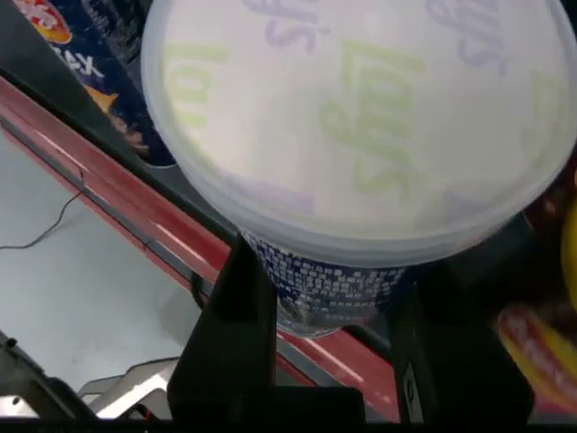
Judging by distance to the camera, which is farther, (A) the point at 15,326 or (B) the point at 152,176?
(A) the point at 15,326

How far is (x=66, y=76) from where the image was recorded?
438mm

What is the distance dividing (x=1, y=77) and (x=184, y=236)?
31.1cm

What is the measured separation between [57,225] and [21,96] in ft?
3.71

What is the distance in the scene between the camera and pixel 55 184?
57.61 inches

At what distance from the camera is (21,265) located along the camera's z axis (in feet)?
4.56

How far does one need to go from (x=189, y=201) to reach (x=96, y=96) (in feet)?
0.36

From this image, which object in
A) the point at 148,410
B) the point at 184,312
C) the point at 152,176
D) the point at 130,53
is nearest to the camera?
the point at 130,53

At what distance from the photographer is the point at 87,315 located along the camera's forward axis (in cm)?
129.0

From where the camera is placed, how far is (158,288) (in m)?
1.28

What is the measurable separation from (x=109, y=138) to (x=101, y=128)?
19mm

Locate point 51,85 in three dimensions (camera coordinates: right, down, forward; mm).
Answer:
(-263, -145, 435)

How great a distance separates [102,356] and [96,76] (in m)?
1.21

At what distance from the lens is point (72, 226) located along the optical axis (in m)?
1.41

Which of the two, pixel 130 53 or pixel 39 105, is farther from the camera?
pixel 39 105

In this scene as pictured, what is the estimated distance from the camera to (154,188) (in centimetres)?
36.6

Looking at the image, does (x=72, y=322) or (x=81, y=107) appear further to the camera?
(x=72, y=322)

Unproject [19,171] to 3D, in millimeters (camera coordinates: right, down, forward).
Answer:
(-1025, -172, 1499)

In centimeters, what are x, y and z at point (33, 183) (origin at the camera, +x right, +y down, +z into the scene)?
(-96.0, -12.4, 147.7)

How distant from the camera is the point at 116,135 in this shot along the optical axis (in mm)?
391

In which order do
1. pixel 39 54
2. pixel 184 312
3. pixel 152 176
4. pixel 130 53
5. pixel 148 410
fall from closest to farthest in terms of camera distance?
pixel 130 53
pixel 152 176
pixel 39 54
pixel 148 410
pixel 184 312

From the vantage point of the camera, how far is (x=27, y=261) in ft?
4.56

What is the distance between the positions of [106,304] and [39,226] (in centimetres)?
41.4
